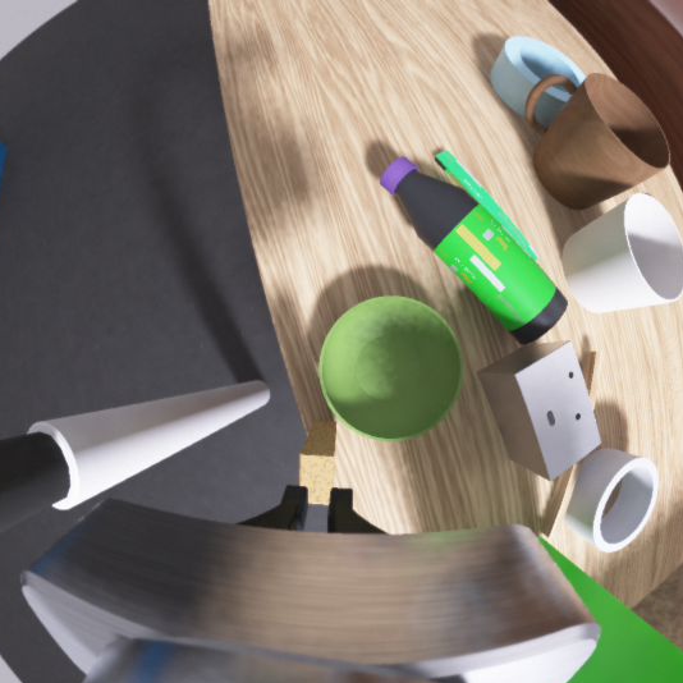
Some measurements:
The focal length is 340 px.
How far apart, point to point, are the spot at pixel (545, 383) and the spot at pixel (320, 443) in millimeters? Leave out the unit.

145

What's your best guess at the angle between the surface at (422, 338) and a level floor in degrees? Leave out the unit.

34

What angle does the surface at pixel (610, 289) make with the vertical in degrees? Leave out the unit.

2

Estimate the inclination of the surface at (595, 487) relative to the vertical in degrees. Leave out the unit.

0

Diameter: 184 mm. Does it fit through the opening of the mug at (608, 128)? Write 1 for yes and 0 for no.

0

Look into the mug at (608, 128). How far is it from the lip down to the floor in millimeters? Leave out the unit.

106

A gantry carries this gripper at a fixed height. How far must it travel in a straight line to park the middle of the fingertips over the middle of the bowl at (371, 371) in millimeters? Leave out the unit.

65

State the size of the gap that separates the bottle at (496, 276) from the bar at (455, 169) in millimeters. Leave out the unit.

16

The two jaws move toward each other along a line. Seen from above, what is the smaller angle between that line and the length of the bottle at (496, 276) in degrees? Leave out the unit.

43

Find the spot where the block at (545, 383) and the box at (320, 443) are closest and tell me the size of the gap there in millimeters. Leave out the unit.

115

